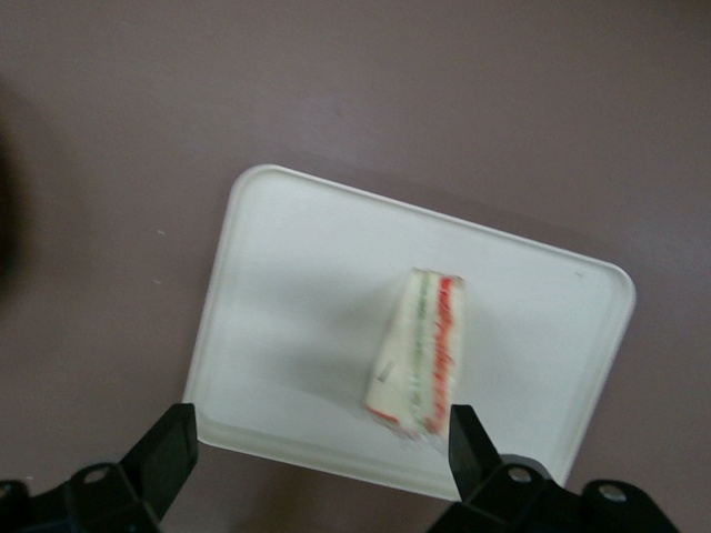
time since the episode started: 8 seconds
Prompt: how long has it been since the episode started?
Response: it's been 8 seconds since the episode started.

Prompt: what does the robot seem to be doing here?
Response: probably picking up or placing a sandwich

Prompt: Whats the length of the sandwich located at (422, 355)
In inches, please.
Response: 5.6 inches

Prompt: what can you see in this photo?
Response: there's a wrapped sandwich on a white tray, a plain brownish surface, a dark blurry shape at the left edge and two black gripper fingers.

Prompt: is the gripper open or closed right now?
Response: the gripper is open, with a wide gap between its fingers.

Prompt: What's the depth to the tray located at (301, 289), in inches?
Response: 15.3 inches

